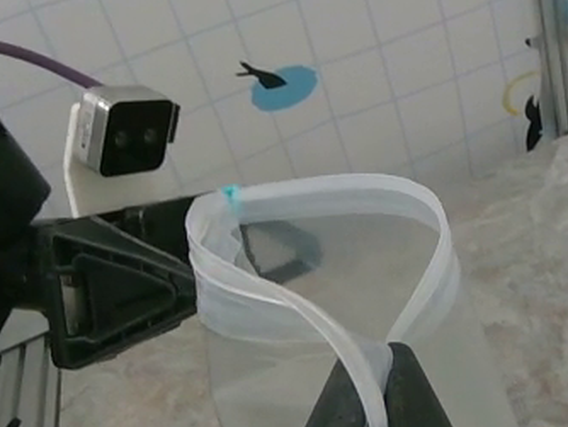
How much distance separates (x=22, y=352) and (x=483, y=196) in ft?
1.939

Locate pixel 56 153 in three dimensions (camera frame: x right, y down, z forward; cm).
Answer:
(-25.2, -6.9, 77.5)

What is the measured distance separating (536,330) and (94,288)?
0.450m

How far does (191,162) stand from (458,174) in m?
0.377

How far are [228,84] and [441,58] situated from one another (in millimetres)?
281

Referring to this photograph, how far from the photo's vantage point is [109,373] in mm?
775

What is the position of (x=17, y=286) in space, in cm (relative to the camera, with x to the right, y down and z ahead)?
(-13.9, 3.7, 37.5)

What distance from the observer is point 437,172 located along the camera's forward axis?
924mm

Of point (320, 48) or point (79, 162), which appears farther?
point (320, 48)

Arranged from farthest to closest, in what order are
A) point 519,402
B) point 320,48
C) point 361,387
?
point 320,48 → point 519,402 → point 361,387

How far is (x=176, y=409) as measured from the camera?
695mm

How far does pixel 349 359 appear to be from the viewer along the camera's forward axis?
0.086 m

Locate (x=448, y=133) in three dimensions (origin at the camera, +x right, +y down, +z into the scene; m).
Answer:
(0.227, -0.110, 0.900)

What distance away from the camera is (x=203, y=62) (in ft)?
2.526

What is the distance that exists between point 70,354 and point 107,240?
0.053 m

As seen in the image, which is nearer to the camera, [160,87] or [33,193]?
[33,193]

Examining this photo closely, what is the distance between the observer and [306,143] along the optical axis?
2.789 feet

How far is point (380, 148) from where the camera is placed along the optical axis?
2.892 ft

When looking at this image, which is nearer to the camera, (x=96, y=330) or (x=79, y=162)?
(x=96, y=330)

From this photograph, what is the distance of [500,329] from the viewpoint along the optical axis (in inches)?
25.12

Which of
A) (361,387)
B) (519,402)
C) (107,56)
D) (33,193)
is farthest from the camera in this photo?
(107,56)

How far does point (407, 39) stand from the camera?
82.0 cm

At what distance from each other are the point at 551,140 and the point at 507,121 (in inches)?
3.21
